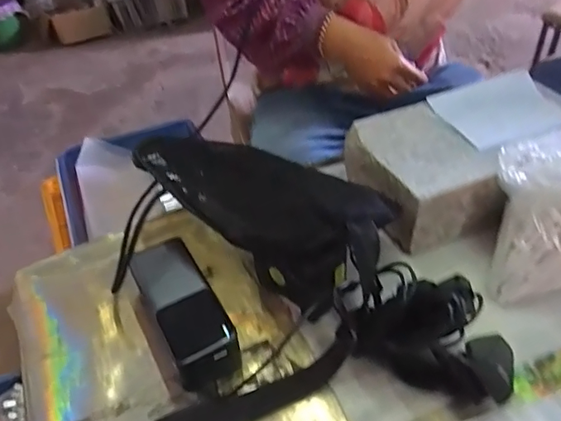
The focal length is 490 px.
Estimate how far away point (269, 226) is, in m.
0.412
